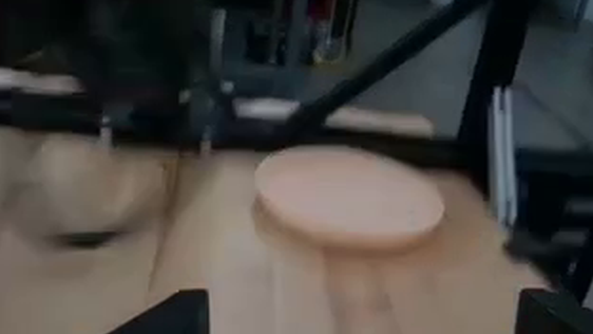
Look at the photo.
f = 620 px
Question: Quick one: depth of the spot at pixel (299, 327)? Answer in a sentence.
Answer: The distance from the camera to the spot at pixel (299, 327) is 450 millimetres.

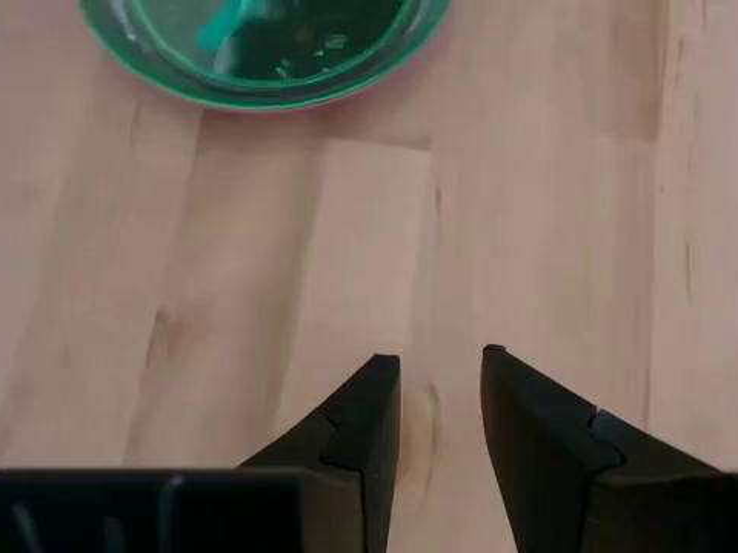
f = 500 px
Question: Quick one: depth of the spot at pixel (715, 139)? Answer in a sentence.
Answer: The distance from the camera to the spot at pixel (715, 139) is 195 millimetres.

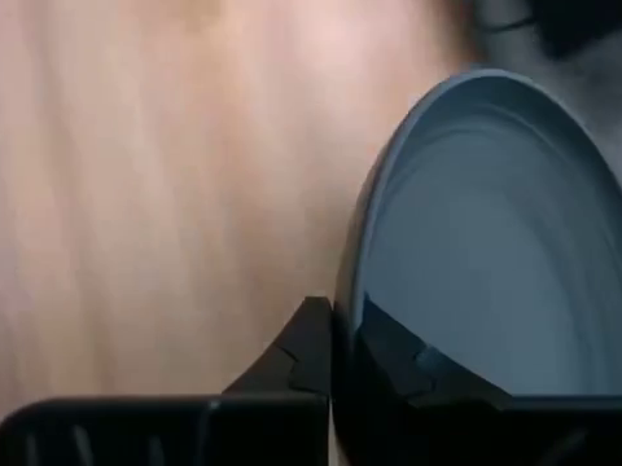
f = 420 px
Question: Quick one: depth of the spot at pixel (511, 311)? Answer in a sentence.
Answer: The distance from the camera to the spot at pixel (511, 311) is 151 millimetres.

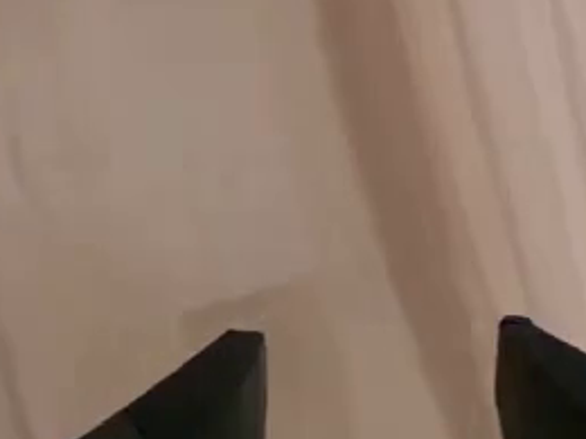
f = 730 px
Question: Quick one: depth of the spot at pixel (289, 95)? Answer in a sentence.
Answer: The distance from the camera to the spot at pixel (289, 95) is 225 millimetres.

